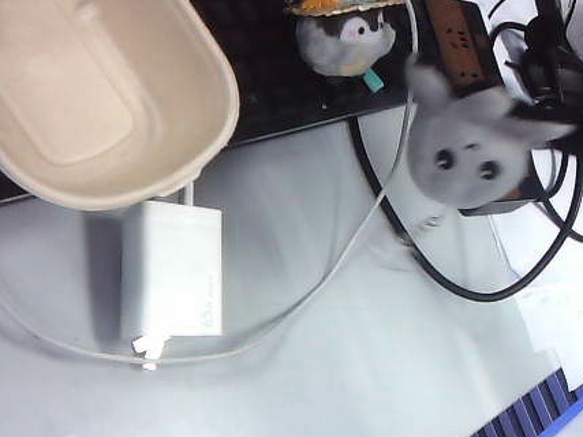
- Guess how far the spot at column 337, row 230 is from the lens.
- 0.432 m
- How far from the spot at column 509, row 93 is the spot at column 34, row 81?
- 0.214 m
- Are the camera and the spot at column 34, row 81 separated by more than 0.1 m?
- yes
